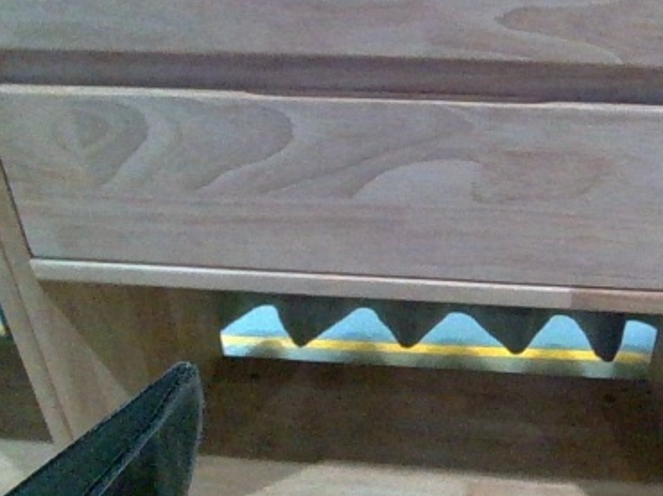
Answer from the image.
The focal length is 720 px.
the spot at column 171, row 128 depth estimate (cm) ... 46.7
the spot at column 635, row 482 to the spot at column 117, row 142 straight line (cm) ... 61.9
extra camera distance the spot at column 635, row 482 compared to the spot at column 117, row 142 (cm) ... 25.4
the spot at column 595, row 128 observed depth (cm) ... 40.4
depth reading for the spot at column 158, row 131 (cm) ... 47.1
